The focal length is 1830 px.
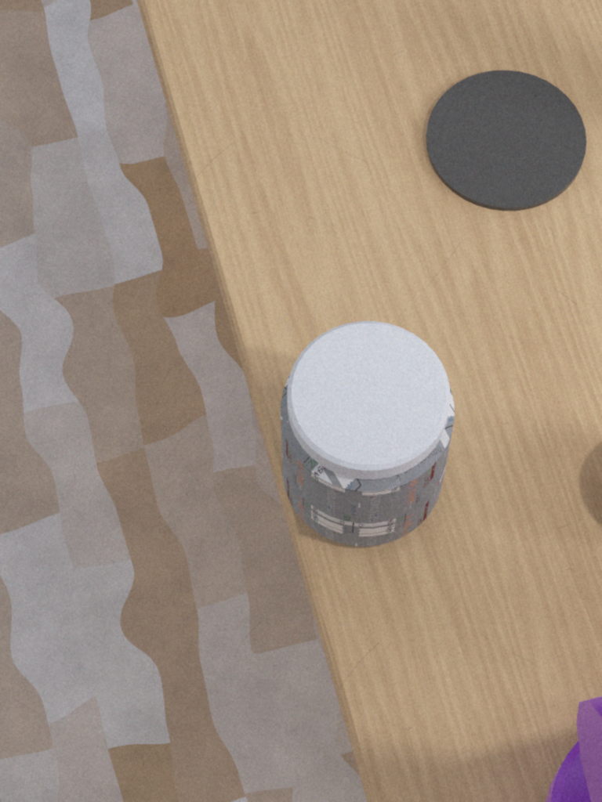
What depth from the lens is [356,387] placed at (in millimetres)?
831

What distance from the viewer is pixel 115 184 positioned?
175.7cm

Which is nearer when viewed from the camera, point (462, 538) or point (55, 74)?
point (462, 538)

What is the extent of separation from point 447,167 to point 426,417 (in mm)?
214

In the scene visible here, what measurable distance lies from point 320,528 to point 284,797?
26.86 inches

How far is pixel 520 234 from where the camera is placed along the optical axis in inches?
38.53

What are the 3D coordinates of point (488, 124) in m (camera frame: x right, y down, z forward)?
(0.103, -0.151, 1.001)

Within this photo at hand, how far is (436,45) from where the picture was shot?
1.027m

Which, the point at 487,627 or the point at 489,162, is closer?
the point at 487,627

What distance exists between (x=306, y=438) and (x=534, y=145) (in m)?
0.265

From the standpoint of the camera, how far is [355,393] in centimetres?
83.0

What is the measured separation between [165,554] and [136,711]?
141 millimetres

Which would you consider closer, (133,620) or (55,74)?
(133,620)

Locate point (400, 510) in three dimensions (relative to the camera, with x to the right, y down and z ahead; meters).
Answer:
(0.047, 0.052, 0.865)

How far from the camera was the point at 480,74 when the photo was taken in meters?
1.014

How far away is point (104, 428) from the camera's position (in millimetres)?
1656

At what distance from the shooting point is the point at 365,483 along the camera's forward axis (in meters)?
0.831
